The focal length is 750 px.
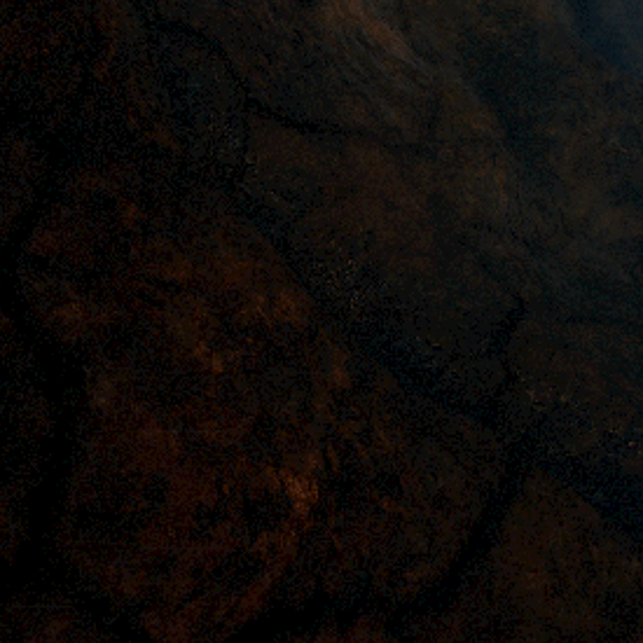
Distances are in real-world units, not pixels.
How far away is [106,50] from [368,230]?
5.43 ft

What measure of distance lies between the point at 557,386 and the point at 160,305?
2197mm

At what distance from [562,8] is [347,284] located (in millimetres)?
5290

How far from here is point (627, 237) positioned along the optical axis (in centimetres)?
559

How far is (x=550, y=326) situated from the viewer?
4067mm

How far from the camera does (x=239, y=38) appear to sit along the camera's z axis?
350 cm

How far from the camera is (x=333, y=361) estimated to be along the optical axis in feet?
9.82

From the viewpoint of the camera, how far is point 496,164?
15.1 ft

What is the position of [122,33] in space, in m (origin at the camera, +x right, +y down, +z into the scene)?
(-0.77, -1.10, 2.75)

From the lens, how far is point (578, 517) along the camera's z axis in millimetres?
3161

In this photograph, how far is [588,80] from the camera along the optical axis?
598 cm

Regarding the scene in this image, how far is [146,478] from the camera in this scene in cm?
194

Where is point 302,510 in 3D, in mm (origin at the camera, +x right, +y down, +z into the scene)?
(-77, 573, 2315)

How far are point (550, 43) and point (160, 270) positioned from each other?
175 inches

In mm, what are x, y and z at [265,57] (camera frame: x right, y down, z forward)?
(-297, -1283, 3627)

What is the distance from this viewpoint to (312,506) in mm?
2363
